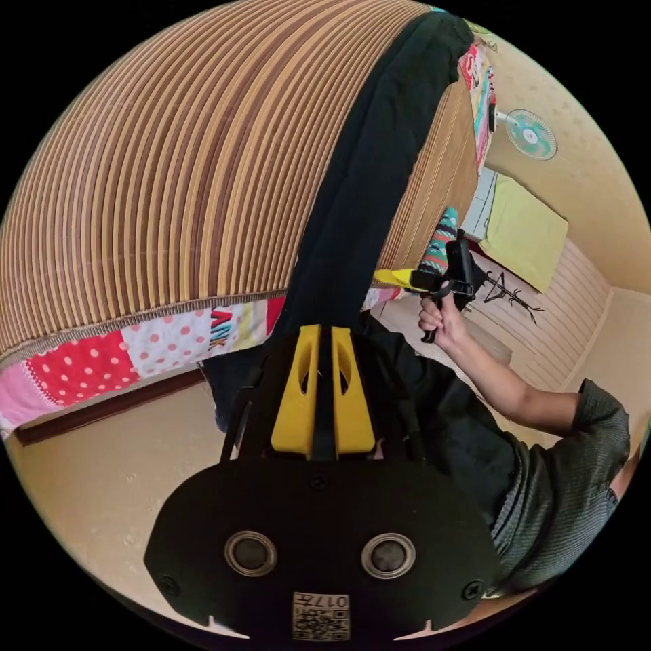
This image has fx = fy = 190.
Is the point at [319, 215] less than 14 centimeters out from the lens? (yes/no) no
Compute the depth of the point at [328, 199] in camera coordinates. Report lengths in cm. ~27.4 centimeters
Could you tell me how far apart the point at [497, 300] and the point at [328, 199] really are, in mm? ~2545 millimeters
